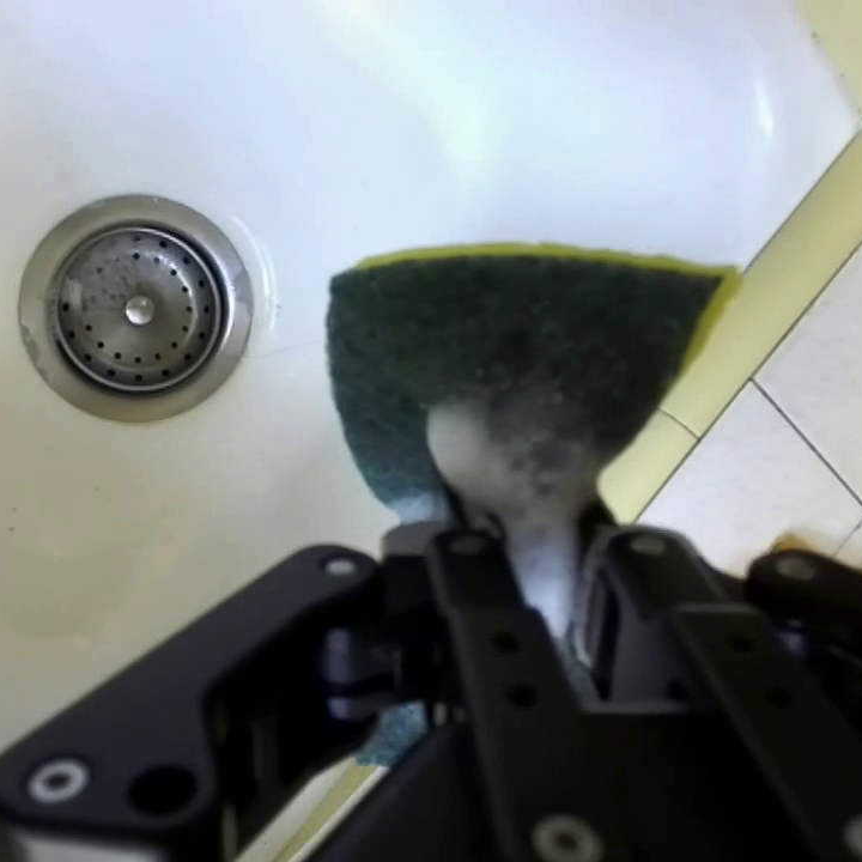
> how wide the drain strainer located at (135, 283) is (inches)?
Around 4.3 inches across.
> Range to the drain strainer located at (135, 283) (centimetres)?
Its depth is about 42.9 centimetres.
